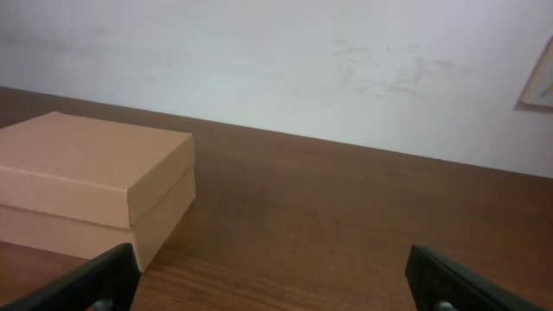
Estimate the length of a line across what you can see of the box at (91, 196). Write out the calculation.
Real size ≈ 16.1 cm
Endpoints: (82, 256), (104, 121)
Apparent size = sqrt((104 - 82)^2 + (256 - 121)^2) = 137 px
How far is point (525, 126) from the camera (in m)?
0.54
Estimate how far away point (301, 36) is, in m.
0.55
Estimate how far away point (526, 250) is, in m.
0.37
